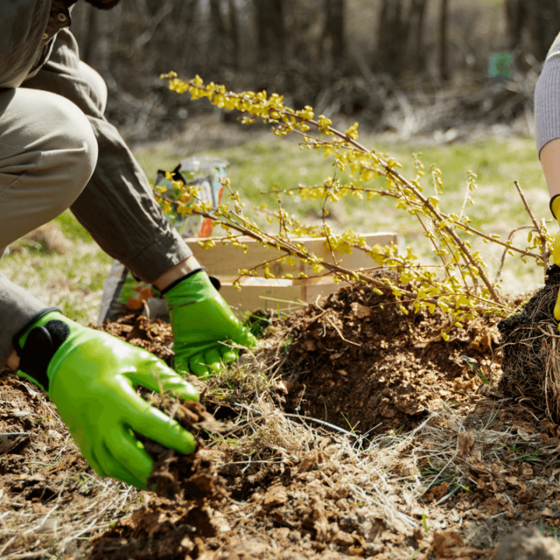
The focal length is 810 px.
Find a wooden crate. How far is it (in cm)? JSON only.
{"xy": [278, 286], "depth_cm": 139.9}
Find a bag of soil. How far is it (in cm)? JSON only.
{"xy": [187, 227], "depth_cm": 153.9}
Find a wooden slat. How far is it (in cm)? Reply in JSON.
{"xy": [261, 253], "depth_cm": 141.5}
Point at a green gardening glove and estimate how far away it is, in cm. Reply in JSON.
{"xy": [103, 393], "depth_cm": 93.2}
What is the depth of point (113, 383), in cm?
93.5
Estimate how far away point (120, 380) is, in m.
0.939
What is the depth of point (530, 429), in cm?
103.6
